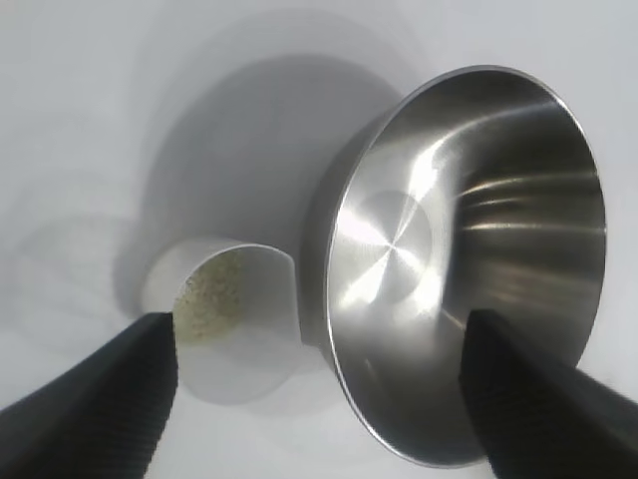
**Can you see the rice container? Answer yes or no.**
yes

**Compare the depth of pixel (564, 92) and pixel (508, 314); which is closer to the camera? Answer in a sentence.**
The nearer one is pixel (508, 314).

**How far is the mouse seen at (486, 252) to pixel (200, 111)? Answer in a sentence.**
I don't see a mouse.

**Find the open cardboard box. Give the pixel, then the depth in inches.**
I don't see any open cardboard box in this image.

